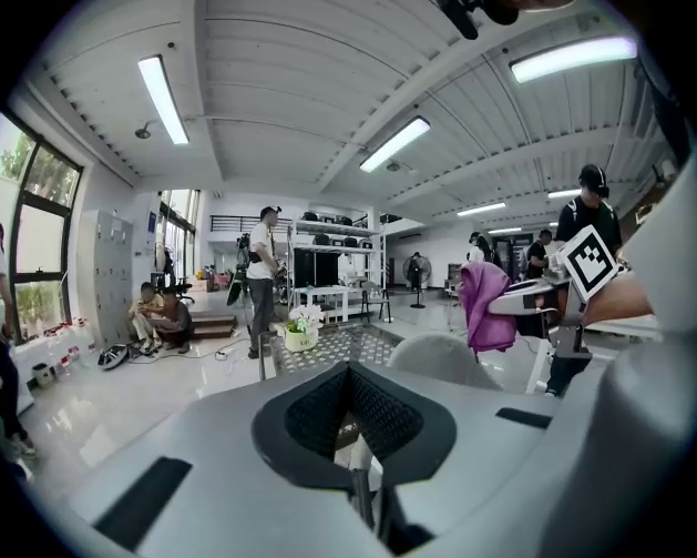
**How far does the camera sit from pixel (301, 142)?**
7 feet

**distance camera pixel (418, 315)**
12 feet

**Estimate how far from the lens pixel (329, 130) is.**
6 feet

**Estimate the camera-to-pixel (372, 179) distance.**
11 feet

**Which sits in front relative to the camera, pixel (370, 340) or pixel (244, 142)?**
pixel (370, 340)

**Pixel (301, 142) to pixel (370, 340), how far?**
9 feet

